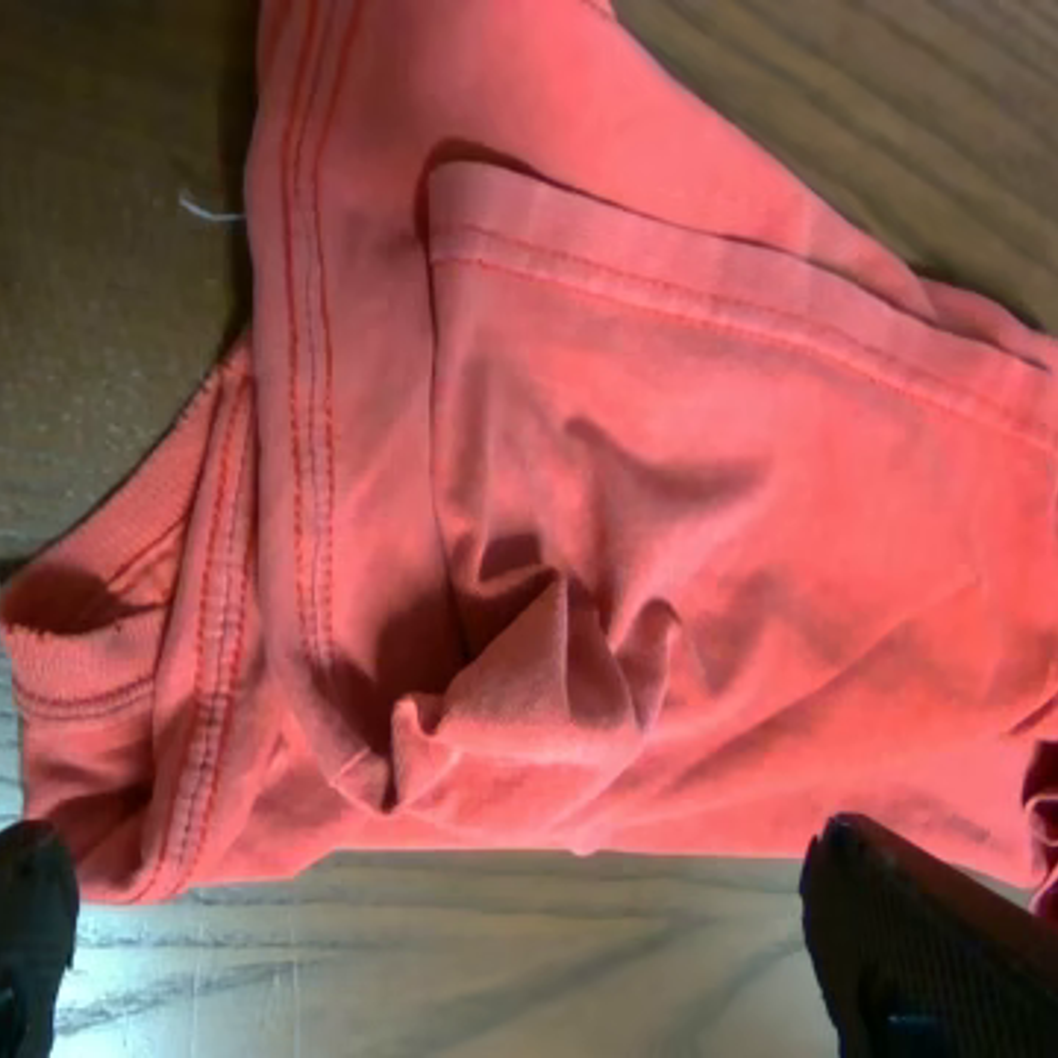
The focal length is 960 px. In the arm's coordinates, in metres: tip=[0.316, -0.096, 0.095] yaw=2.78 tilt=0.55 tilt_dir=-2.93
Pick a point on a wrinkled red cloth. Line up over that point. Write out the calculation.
Wrinkled red cloth: pixel (642, 542)
Where the gripper would land: (210, 640)
Error right in the picture ≈ 0.086 m
Error up in the picture ≈ 0.015 m
Picture right, in the arm's axes = (cos(yaw), sin(yaw)) = (cos(2.78), sin(2.78)) = (-0.935, 0.354)
Picture up, in the arm's axes = (-sin(yaw), cos(yaw)) = (-0.354, -0.935)
Move = error right × picture right + error up × picture up = 0.086 × (-0.935, 0.354) + 0.015 × (-0.354, -0.935) = (-0.086, 0.016) m
Target = tip + move = (0.316, -0.096) + (-0.086, 0.016) = (0.230, -0.080) m
Length of the move = √((-0.086)² + 0.016²) = 0.087 m
Lined up already (within 0.02 m)? 0.087 ≥ 0.02, so no
